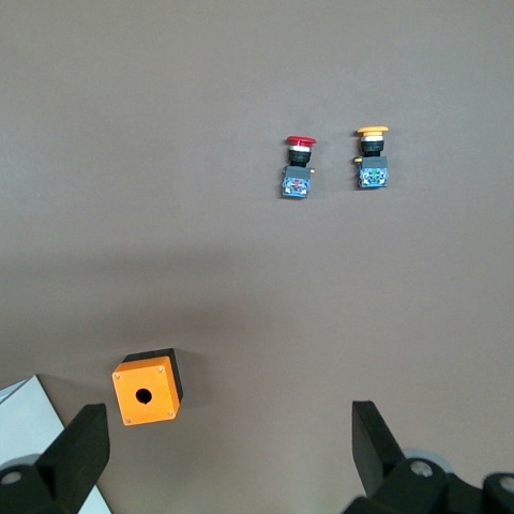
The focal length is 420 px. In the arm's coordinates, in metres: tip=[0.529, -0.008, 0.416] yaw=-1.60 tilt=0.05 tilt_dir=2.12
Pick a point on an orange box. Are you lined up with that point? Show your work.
Orange box: at (146, 380)
Spot straight below the gripper: (258, 259)
Gap right in the picture ≈ -0.149 m
Gap up in the picture ≈ -0.152 m
Picture right, in the arm's axes = (cos(yaw), sin(yaw)) = (cos(-1.60), sin(-1.60)) = (-0.029, -1.000)
Picture up, in the arm's axes = (-sin(yaw), cos(yaw)) = (1.000, -0.029)
Move = gap right × picture right + gap up × picture up = -0.149 × (-0.029, -1.000) + (-0.152) × (1.000, -0.029) = (-0.148, 0.153) m
New position = tip + move = (0.529, -0.008) + (-0.148, 0.153) = (0.381, 0.145) m
Distance to move = √((-0.148)² + 0.153²) = 0.213 m
Lined up (within 0.02 m)? 0.213 ≥ 0.02, so no
